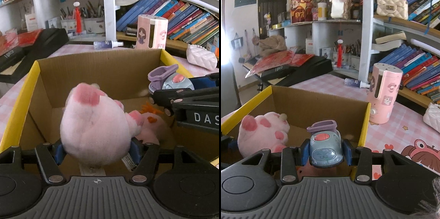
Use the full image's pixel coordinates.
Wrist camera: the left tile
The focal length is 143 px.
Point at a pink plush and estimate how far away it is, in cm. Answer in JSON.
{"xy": [96, 129], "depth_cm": 10.6}
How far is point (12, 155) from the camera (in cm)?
7.9
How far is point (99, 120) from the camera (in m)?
0.108
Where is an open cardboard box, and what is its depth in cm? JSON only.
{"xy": [98, 72], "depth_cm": 25.4}
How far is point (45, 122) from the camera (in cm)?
23.2
